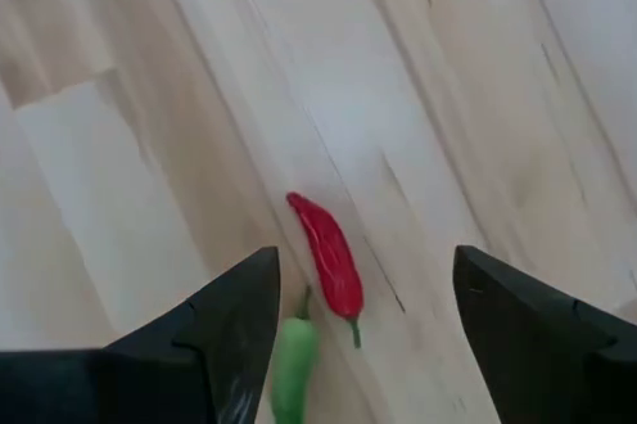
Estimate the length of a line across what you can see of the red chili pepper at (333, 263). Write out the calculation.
Physical span ≈ 5.4 cm
Edge pixels: (308, 199), (358, 326)
Span in the image = √((358 - 308)² + (326 - 199)²) = 136 px
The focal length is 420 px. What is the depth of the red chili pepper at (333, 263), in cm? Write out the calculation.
Distance = focal length · physical span / span in the image = 420 · 5.4 / 136 = 16.7 cm
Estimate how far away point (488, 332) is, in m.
0.086
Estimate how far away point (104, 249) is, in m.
0.168
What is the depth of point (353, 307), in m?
0.160
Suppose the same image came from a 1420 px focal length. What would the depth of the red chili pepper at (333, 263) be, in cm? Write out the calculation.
Distance = focal length · physical span / span in the image = 1420 · 5.4 / 136 = 56.4 cm
